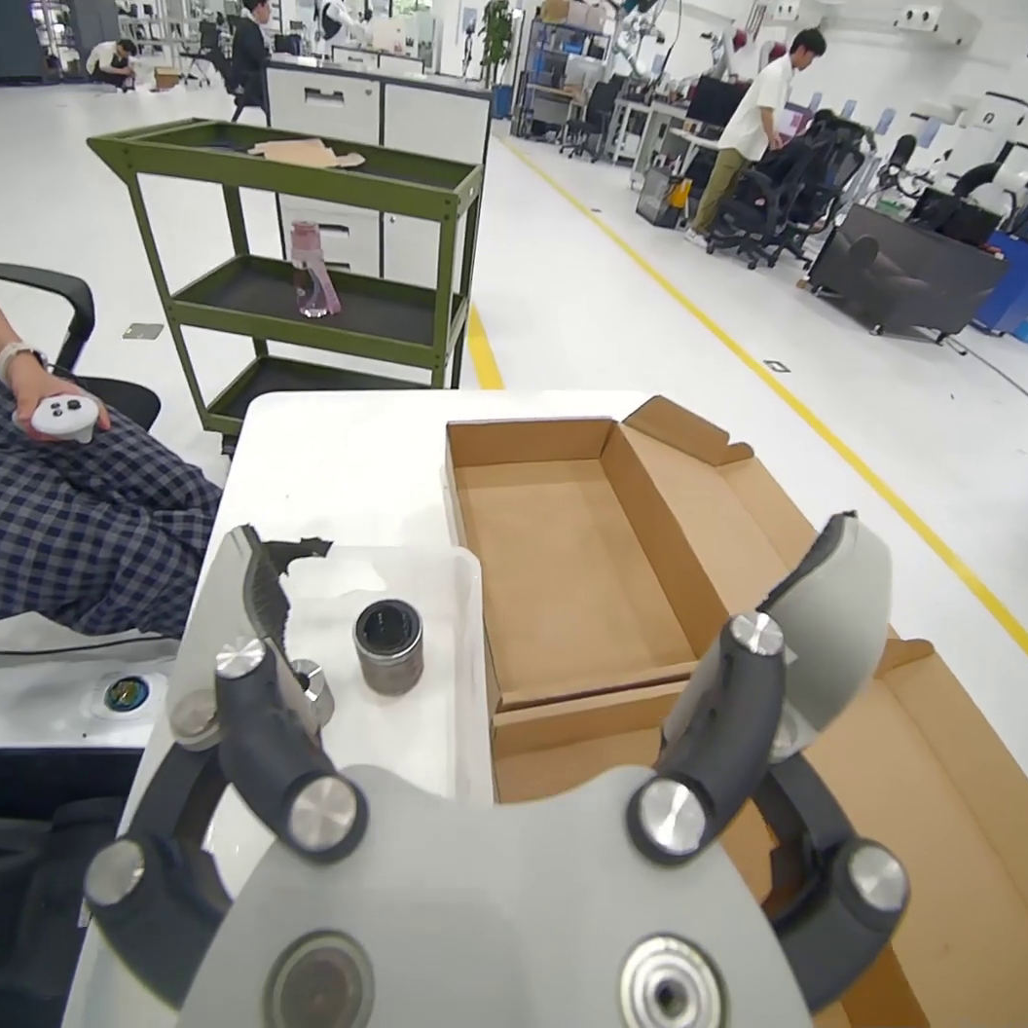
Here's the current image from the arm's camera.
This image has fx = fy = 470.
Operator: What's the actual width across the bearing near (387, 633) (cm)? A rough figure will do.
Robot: My estimate is 5 centimetres.
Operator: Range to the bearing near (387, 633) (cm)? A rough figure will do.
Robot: Approximately 36 centimetres.
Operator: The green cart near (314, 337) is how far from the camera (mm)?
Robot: 1021 millimetres.
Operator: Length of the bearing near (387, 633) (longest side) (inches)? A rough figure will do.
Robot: It's 3 inches long.
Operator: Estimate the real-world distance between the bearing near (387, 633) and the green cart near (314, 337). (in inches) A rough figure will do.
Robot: Approximately 35 inches.
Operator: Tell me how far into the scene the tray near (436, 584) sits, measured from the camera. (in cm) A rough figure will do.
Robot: The camera is 39 centimetres from the tray near (436, 584).
